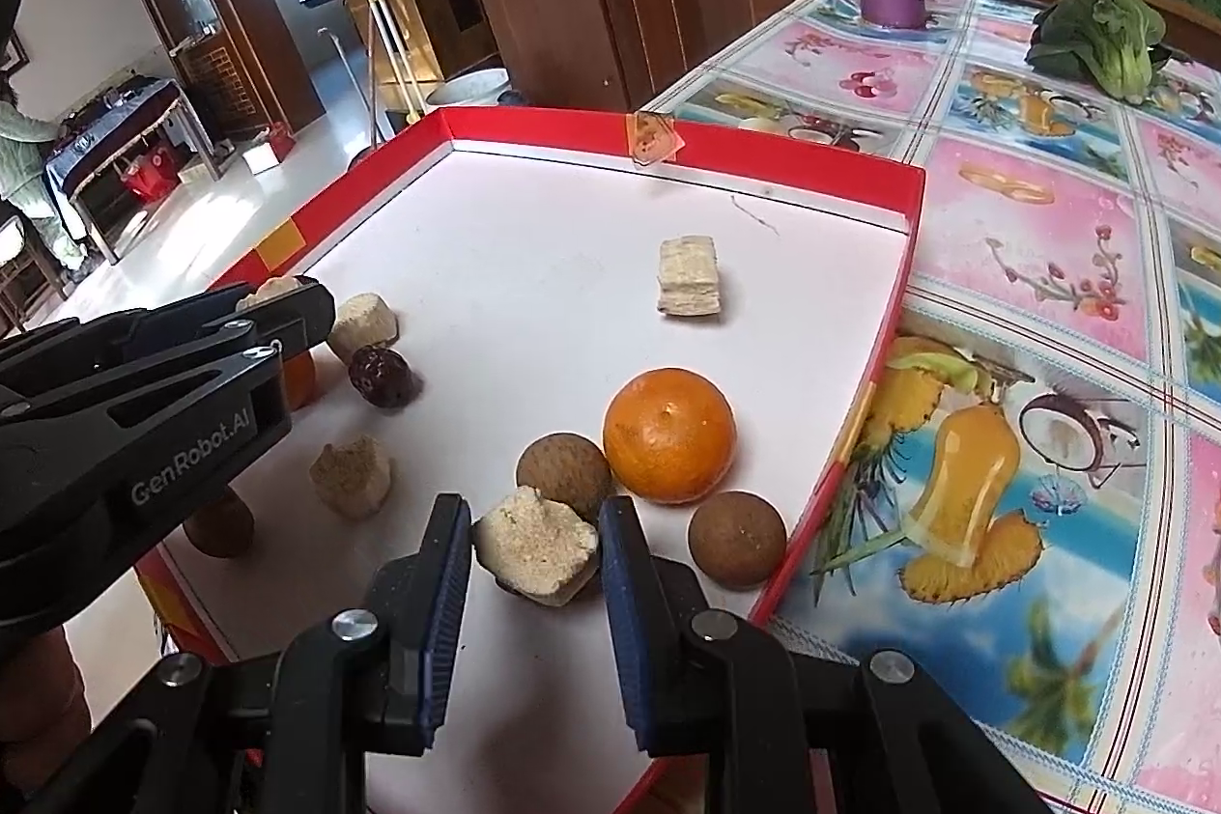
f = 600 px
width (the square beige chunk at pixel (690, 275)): 0.8 in.
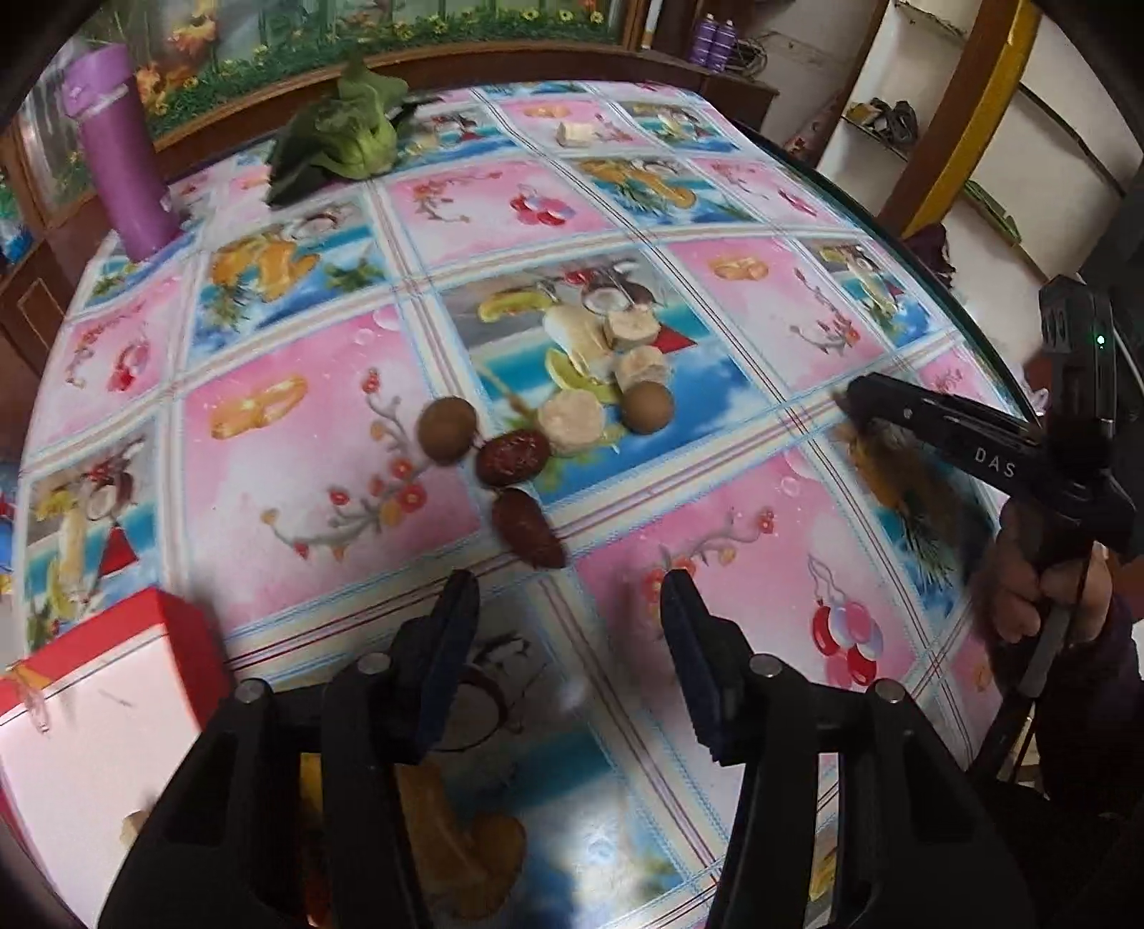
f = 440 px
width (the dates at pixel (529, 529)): 0.7 in.
